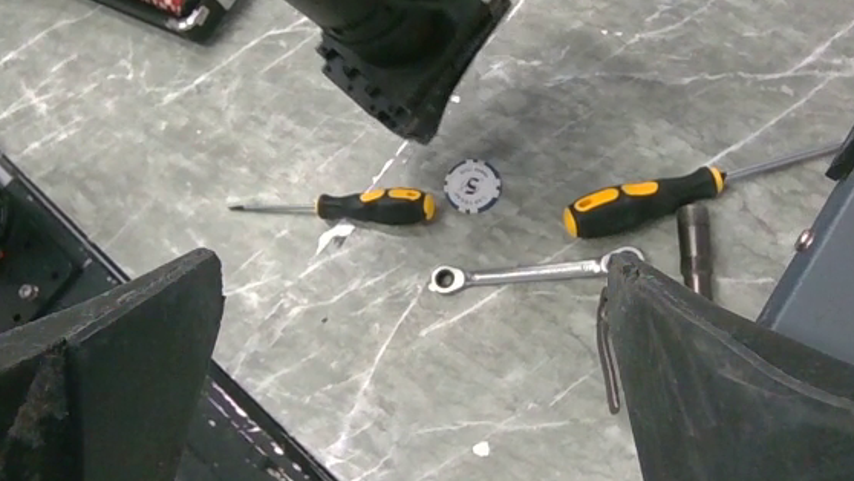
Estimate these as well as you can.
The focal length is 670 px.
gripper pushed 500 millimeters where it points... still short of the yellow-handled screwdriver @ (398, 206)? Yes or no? no
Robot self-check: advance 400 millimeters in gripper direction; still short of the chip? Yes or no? no
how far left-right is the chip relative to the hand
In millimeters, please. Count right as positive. 29
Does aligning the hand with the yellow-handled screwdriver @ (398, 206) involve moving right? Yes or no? no
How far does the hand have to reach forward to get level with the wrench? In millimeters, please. 157
